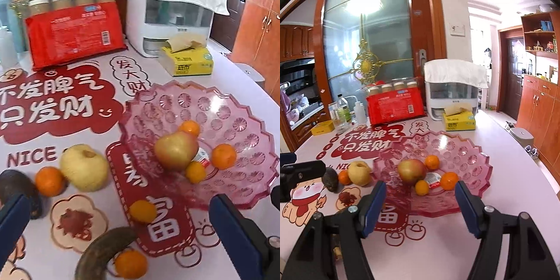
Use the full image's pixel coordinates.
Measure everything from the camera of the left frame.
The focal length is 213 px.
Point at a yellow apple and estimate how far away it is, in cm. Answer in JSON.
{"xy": [85, 167], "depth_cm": 27.6}
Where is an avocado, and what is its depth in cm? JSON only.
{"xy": [16, 188], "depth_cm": 25.5}
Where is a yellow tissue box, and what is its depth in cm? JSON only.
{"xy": [187, 61], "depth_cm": 52.2}
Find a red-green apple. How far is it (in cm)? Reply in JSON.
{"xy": [175, 150], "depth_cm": 29.8}
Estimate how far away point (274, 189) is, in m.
0.132
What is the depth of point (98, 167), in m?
0.281
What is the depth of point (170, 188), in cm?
25.5
